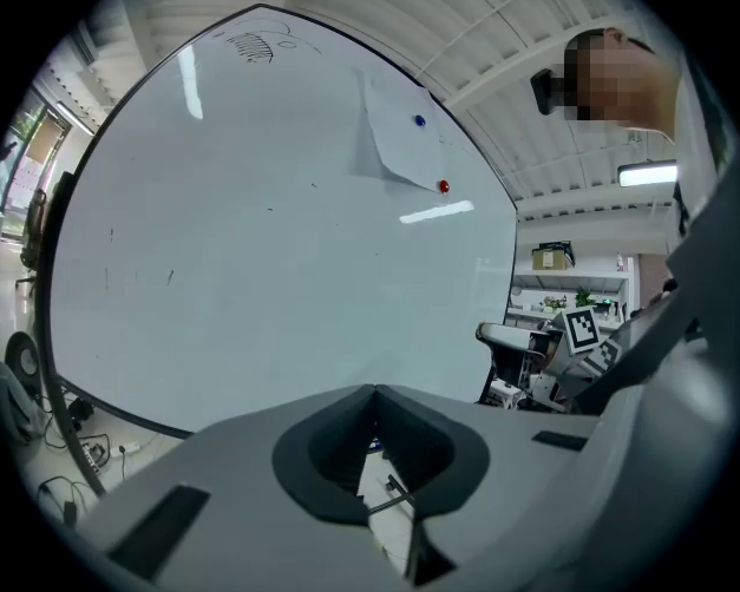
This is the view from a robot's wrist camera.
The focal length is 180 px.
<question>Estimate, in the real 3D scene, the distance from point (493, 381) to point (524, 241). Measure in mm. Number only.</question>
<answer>2158</answer>
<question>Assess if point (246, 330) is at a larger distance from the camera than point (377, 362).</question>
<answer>Nope</answer>
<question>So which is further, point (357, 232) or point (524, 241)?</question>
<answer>point (524, 241)</answer>
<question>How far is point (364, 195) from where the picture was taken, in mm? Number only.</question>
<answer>271</answer>
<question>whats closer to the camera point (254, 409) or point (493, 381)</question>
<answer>point (254, 409)</answer>
